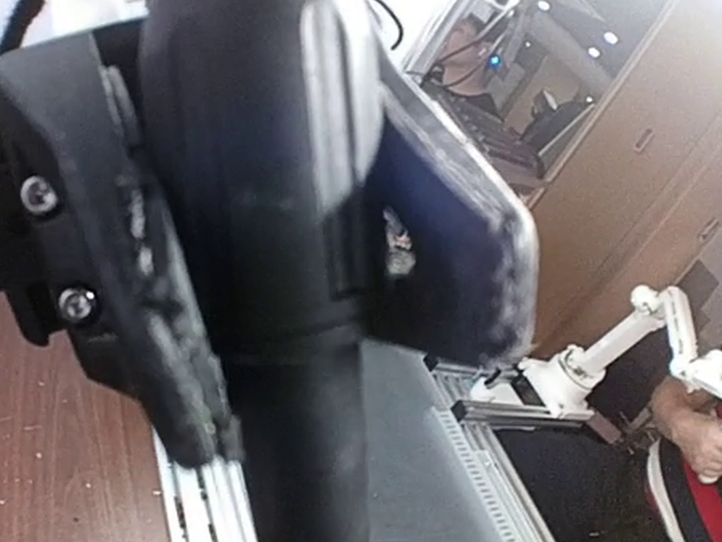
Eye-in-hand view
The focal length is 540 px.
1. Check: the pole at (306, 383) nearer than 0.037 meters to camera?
No
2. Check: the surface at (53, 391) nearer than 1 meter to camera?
Yes
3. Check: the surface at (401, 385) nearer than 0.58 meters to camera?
No
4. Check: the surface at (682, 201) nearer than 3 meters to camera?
Yes
